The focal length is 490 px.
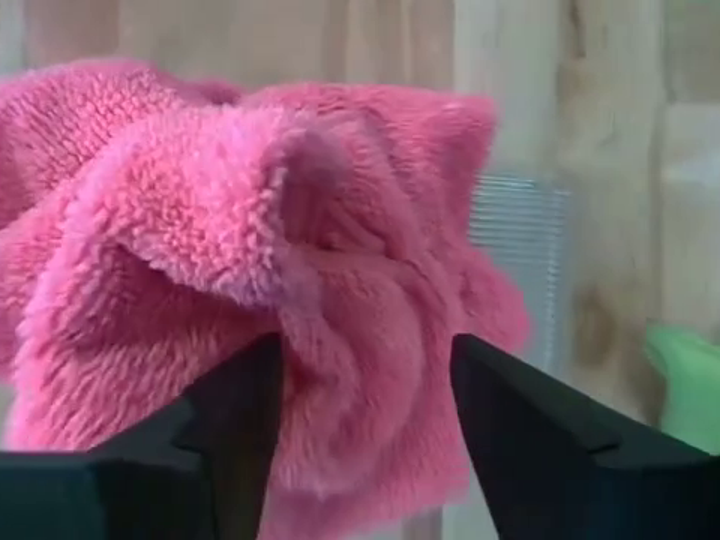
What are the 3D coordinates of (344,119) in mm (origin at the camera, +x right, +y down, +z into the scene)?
(-4, -35, 114)

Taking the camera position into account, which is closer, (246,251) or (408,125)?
(246,251)

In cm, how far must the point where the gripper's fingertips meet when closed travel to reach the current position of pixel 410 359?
1.1

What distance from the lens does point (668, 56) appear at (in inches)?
8.26

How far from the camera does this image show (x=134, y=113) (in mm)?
112

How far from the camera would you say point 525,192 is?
0.20m

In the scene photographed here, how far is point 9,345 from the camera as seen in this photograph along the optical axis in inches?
4.23

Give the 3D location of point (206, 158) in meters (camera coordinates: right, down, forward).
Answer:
(-0.027, -0.020, 0.083)

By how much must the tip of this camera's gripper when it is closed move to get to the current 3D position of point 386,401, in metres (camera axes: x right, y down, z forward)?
(0.003, 0.011, 0.004)

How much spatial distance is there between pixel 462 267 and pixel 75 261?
0.307 ft

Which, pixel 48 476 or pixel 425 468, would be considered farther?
pixel 425 468

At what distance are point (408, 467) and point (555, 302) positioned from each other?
0.357 feet

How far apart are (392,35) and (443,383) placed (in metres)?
0.14

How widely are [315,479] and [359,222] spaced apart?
0.06 metres

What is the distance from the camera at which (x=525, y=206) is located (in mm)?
200

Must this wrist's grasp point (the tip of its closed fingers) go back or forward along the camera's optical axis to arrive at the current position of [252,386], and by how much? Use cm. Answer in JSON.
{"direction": "back", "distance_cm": 3.3}

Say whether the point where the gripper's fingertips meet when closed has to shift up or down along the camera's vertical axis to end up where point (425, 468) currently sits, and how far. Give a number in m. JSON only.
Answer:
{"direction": "down", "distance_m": 0.032}

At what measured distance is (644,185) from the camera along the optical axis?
20.8 cm

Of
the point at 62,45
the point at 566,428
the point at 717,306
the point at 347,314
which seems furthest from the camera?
the point at 717,306

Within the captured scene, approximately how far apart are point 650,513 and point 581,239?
0.552ft

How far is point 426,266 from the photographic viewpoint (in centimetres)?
12.3

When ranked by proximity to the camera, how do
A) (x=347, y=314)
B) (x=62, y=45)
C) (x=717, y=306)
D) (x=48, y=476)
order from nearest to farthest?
(x=48, y=476), (x=347, y=314), (x=62, y=45), (x=717, y=306)

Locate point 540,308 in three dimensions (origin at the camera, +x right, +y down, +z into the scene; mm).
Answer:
(73, 15, 201)

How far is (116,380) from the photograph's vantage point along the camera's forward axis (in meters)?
0.09

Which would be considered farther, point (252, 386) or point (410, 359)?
point (410, 359)

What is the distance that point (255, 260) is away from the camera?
0.274 feet

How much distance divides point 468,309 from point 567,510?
75mm
